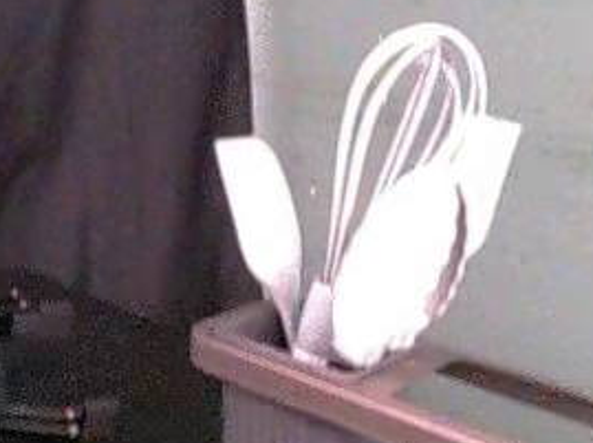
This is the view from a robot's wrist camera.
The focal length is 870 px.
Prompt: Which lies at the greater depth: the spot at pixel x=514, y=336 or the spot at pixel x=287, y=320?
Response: Probably the spot at pixel x=514, y=336.

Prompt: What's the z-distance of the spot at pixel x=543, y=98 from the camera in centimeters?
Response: 83.0 cm.

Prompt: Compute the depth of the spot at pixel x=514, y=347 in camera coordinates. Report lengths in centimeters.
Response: 89.5 cm.

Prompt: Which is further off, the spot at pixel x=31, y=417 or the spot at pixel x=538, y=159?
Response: the spot at pixel x=538, y=159

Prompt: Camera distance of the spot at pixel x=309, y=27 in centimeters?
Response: 97.0 cm from the camera.

